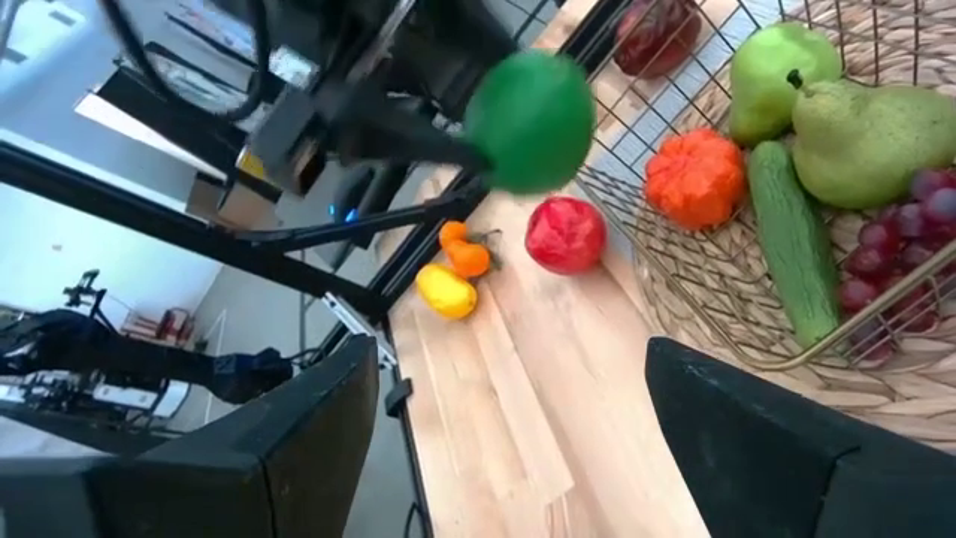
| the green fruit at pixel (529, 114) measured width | 6.2 cm. |
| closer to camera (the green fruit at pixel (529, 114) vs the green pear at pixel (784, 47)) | The green fruit. |
